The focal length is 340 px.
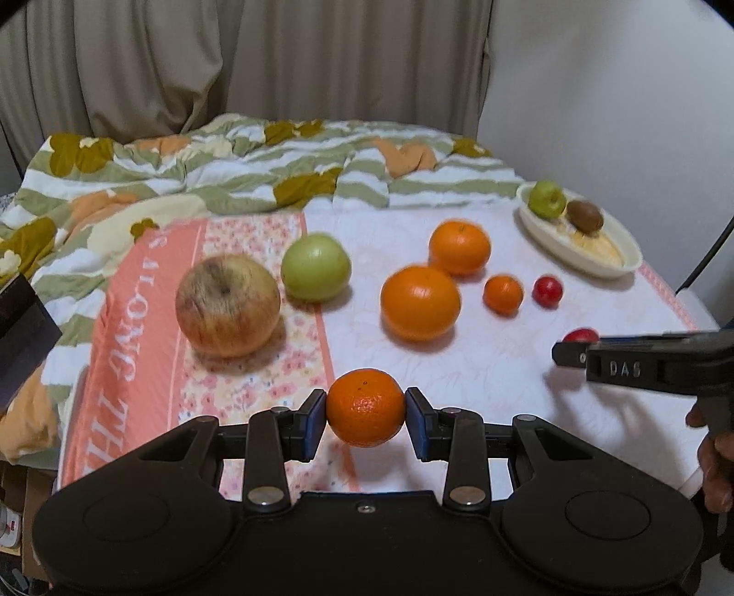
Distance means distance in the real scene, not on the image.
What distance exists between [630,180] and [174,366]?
43.14 inches

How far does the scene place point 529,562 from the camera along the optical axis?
0.040 metres

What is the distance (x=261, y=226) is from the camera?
0.343 meters

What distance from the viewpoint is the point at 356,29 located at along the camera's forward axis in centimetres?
97.7

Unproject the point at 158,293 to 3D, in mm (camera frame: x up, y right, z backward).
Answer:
(23, -183, -260)

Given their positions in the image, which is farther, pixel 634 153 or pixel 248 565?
pixel 634 153

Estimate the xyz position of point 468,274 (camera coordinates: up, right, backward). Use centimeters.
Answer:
(4.2, 9.4, -30.8)

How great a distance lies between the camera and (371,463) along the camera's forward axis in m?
0.192

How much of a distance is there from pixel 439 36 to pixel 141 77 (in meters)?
1.206

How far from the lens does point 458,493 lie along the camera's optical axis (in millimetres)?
63

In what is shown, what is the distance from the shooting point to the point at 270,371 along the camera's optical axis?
0.749ft

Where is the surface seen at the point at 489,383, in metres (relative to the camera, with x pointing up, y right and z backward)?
(-0.047, 0.090, -0.239)

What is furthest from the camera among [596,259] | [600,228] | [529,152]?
[529,152]

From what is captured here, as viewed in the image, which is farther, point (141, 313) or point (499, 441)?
point (141, 313)

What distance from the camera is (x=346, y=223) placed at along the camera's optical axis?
0.360 metres

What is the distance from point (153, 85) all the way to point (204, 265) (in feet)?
4.132

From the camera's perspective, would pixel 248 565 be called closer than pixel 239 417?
Yes

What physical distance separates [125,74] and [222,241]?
3.826 feet

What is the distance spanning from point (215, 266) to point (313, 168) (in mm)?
734

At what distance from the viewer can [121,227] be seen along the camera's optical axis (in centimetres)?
56.3

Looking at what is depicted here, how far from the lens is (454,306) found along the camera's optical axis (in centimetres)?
23.9

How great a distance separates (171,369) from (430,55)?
5.112ft

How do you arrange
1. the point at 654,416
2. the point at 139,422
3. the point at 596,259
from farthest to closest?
the point at 596,259 > the point at 654,416 > the point at 139,422
